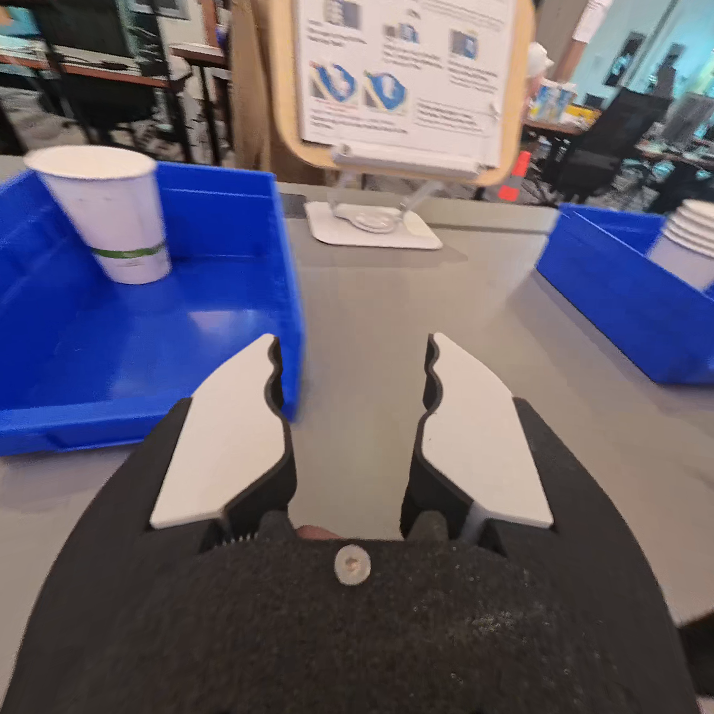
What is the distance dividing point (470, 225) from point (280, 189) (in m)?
0.399

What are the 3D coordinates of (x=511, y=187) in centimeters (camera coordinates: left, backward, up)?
(-87.5, -170.0, 96.4)

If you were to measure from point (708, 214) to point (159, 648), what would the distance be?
57.4cm

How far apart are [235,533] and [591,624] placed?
6.5 cm

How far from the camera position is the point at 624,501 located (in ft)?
0.792

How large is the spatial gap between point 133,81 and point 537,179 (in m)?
4.115

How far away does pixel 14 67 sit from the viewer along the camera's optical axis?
1.626 metres

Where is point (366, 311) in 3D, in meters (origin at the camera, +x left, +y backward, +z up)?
(-0.012, -0.366, 0.056)

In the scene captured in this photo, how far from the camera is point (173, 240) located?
371 millimetres

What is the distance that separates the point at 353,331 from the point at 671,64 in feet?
24.434

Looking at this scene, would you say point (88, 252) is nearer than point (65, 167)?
No

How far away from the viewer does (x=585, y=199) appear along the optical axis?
2978mm

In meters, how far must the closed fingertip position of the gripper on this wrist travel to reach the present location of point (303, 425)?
0.128

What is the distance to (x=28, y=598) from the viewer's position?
6.01 inches

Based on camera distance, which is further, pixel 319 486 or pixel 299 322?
pixel 319 486

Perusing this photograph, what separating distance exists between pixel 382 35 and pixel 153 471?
0.497 metres

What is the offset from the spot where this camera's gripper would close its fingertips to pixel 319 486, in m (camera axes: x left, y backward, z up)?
(0.025, -0.070, -0.102)

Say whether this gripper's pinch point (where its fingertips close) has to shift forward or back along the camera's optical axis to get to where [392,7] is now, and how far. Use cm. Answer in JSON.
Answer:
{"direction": "forward", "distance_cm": 20.3}

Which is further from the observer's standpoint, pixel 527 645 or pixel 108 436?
pixel 108 436

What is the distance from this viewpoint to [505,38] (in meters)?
0.394

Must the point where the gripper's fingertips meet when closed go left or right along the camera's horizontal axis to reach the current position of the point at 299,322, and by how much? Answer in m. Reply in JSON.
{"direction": "left", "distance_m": 0.033}

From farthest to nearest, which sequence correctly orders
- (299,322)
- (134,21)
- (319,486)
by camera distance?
(134,21) → (319,486) → (299,322)

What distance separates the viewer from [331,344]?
31.7 centimetres

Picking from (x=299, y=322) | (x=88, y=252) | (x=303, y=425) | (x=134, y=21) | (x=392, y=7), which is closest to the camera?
(x=299, y=322)

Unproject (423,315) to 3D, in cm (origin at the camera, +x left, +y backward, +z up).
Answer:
(-8.4, -37.8, 5.2)

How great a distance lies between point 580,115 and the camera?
8.180 feet

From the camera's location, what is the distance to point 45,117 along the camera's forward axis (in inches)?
115.16
